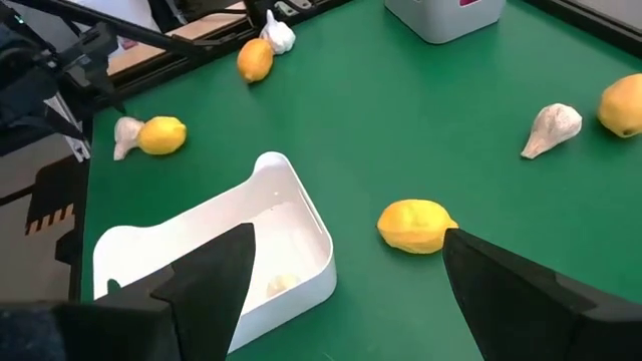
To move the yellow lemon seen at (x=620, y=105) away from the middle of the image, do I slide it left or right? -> Right
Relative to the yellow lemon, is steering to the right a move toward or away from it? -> Toward
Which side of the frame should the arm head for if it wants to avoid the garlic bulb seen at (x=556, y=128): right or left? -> Left
